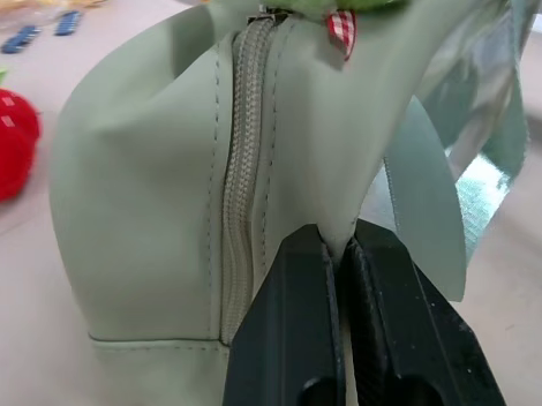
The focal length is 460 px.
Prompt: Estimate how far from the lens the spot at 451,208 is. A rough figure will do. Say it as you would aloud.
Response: twelve centimetres

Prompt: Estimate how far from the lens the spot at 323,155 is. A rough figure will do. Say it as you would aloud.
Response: ten centimetres

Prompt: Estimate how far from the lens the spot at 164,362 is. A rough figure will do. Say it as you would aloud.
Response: thirteen centimetres

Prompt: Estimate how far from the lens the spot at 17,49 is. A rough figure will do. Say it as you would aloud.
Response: forty-six centimetres

